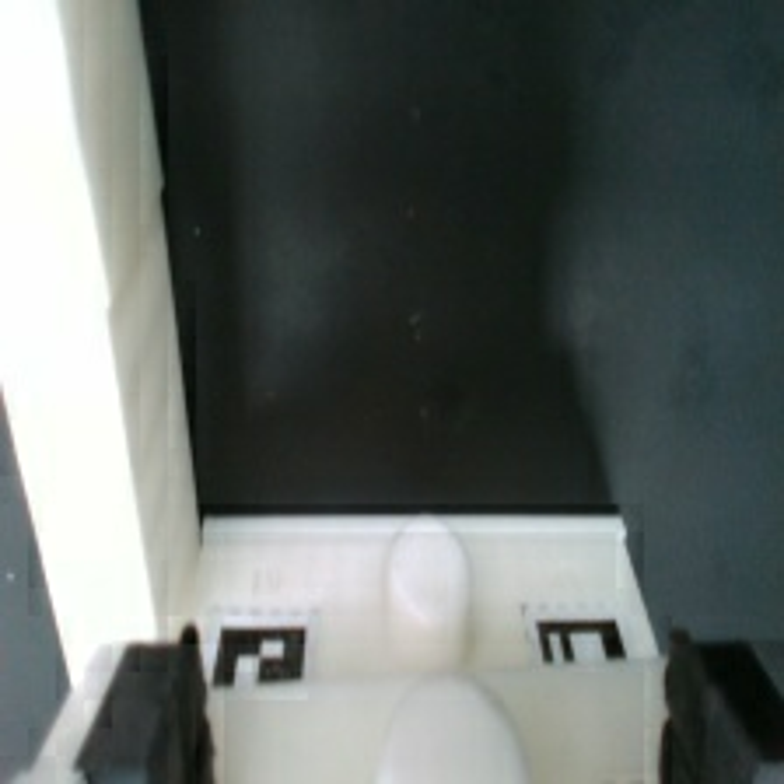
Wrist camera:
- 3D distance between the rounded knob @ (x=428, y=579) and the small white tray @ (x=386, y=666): 0.5 inches.
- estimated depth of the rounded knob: 4.3 inches.
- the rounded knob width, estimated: 0.6 inches.
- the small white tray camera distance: 4.4 inches.
